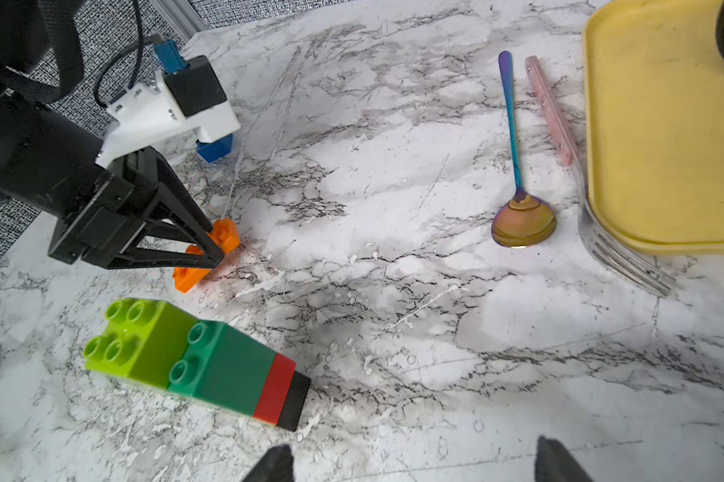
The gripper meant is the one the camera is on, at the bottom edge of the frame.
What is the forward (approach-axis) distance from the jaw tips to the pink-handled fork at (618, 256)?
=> approx. 12.8cm
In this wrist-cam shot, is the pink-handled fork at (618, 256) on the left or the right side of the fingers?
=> right
